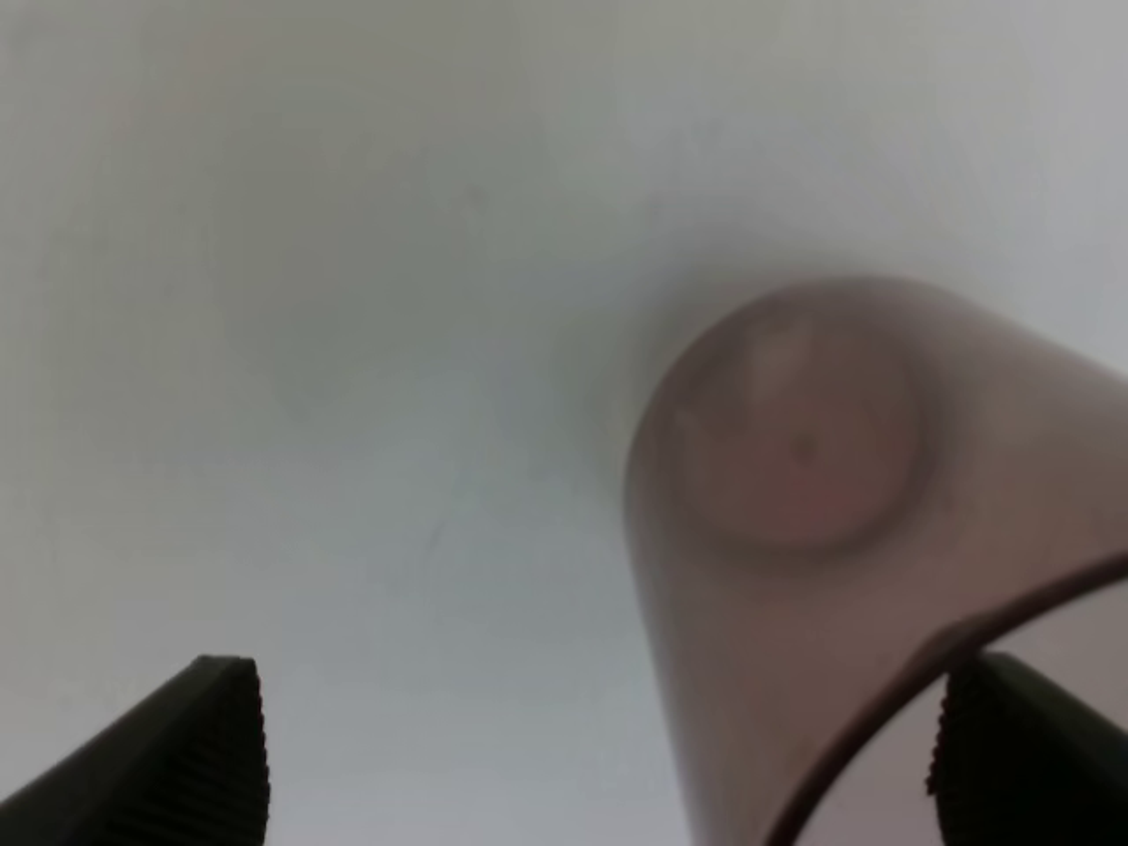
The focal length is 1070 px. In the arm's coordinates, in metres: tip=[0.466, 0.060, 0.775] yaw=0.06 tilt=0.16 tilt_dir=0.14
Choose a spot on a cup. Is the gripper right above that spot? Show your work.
Cup: at (831, 531)
Spot straight below the gripper: (545, 504)
Gap right in the picture ≈ 0.047 m
Gap up in the picture ≈ -0.007 m
Picture right, in the arm's axes = (cos(yaw), sin(yaw)) = (cos(0.06), sin(0.06)) = (0.998, 0.060)
Picture up, in the arm's axes = (-sin(yaw), cos(yaw)) = (-0.060, 0.998)
Move = gap right × picture right + gap up × picture up = 0.047 × (0.998, 0.060) + (-0.007) × (-0.060, 0.998) = (0.047, -0.004) m
Target = tip + move = (0.466, 0.060) + (0.047, -0.004) = (0.513, 0.056) m
Distance to move = √(0.047² + (-0.004)²) = 0.047 m
Lined up (within 0.02 m)? 0.047 ≥ 0.02, so no
